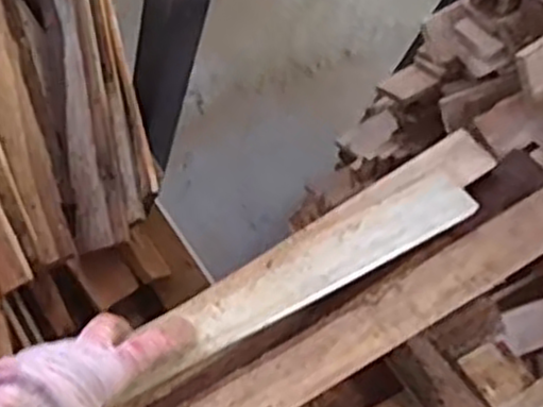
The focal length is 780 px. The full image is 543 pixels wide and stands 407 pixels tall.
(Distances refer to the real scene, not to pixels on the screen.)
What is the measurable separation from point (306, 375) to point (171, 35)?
427mm

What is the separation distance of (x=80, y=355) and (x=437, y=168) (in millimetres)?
338

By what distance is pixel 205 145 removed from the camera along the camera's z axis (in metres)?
2.10

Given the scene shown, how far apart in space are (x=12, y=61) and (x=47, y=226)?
0.25m

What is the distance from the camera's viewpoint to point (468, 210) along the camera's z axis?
660 millimetres

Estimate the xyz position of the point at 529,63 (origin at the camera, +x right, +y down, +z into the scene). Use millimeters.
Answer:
(322, -183, 1156)

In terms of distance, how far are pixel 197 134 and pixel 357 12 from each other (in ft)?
2.08

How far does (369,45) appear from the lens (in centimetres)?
235.3

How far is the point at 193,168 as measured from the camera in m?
2.06

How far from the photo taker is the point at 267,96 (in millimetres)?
2237

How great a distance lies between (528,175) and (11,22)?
2.142 feet

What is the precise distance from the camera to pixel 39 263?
826 mm

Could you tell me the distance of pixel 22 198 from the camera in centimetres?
85.2

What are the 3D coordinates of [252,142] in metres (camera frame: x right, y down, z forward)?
(-0.063, -0.164, 2.183)

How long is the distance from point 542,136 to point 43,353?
0.98m

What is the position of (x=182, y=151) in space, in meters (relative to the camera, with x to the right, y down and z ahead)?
(-0.238, -0.136, 2.049)

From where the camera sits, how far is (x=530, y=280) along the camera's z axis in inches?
54.25

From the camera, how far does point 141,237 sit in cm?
96.6
